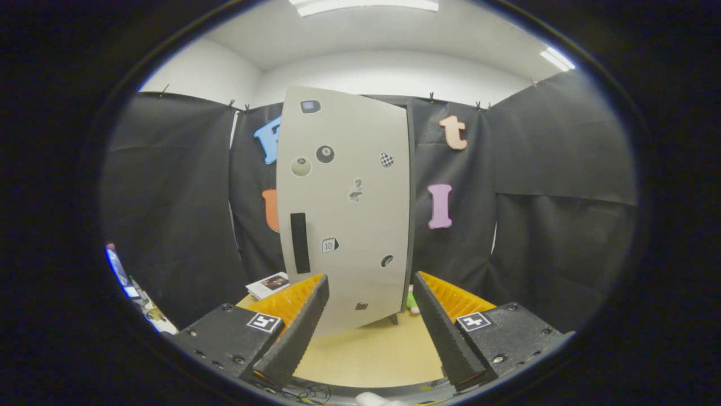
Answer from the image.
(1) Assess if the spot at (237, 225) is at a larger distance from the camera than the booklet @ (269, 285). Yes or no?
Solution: Yes
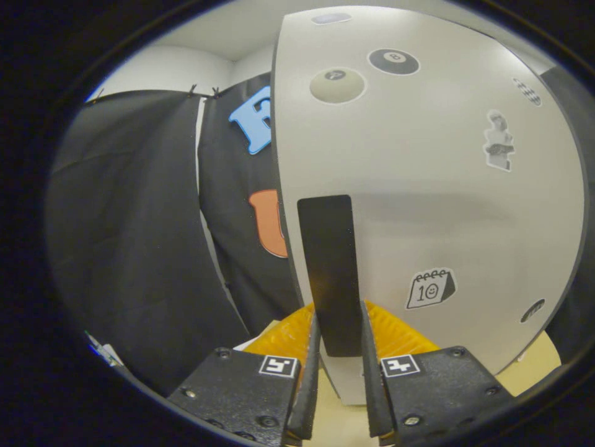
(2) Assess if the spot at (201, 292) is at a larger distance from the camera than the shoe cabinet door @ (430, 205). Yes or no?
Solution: Yes
